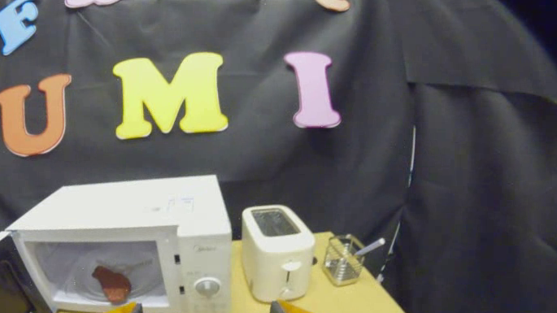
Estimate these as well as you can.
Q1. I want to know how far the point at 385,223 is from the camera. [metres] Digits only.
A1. 1.044

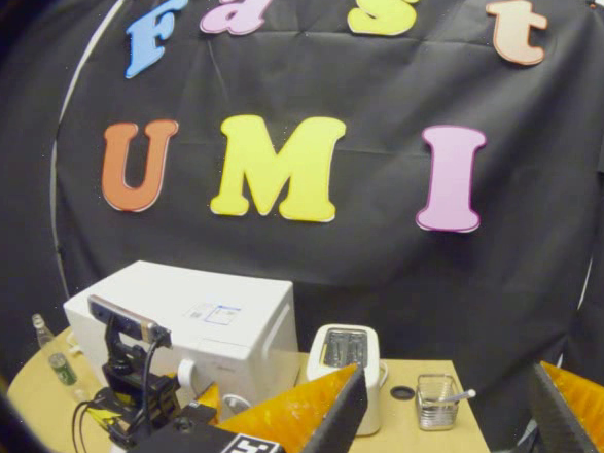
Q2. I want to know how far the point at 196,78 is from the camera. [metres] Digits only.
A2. 0.873

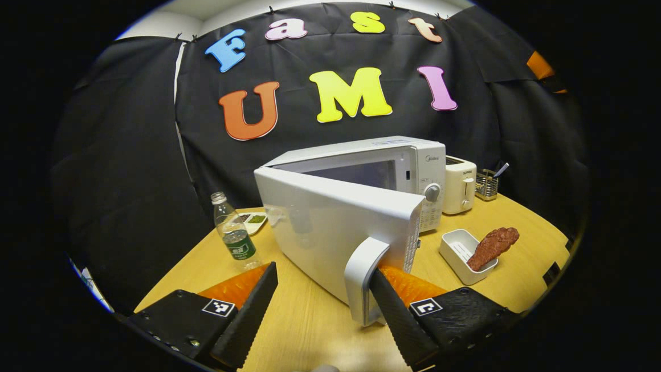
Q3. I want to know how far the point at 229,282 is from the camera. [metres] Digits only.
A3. 0.093

